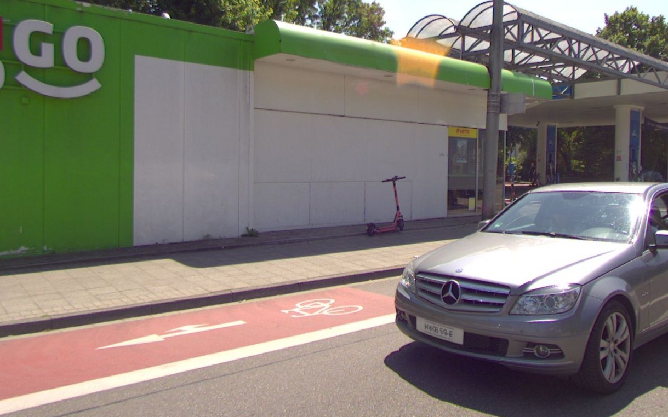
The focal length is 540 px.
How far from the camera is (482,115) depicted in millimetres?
15211

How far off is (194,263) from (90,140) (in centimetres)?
257

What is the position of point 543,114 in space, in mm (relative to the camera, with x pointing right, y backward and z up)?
(13895, -35592, 6021)

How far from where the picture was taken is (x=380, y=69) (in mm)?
11357

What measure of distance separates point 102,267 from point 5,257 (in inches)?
59.2

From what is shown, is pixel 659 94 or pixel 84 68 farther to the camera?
pixel 659 94

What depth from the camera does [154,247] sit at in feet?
29.5

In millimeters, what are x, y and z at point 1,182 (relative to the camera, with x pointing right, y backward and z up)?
(-4761, -7830, 367)

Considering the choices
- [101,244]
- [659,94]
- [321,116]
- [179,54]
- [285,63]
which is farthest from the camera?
[659,94]

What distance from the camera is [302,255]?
29.8 feet

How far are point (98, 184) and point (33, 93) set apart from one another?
1601 mm

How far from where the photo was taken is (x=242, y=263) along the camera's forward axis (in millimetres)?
8296

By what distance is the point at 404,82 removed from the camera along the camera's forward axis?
1315 cm

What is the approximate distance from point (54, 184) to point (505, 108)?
10419 mm

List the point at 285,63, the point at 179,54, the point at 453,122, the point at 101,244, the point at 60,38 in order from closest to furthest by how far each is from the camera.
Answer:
the point at 60,38 < the point at 101,244 < the point at 179,54 < the point at 285,63 < the point at 453,122

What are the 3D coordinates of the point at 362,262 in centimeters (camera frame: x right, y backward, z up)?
(46, -875, -82)

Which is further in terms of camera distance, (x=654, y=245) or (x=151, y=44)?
(x=151, y=44)

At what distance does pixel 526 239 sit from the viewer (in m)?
4.56

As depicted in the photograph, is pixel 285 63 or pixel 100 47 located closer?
pixel 100 47

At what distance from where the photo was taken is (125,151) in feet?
29.1

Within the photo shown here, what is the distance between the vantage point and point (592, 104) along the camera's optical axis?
29.5 meters

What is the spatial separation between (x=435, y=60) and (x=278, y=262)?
6372 mm

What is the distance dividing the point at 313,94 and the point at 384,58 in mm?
1675
